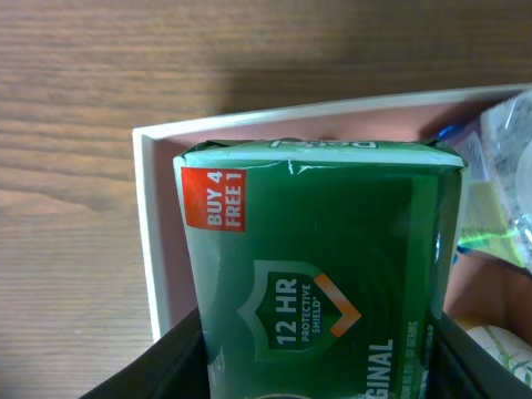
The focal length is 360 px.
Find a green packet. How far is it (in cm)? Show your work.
Pixel: (320, 217)
Opposite edges: (193, 268), (448, 268)
Apparent size = 448 - 193 = 255 px
Real size ≈ 4.8 cm
Depth = focal length * real size / apparent size = 360 * 4.8 / 255 = 6.8 cm
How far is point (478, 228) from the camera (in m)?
0.158
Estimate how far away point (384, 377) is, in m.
0.071
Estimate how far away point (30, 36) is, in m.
0.236
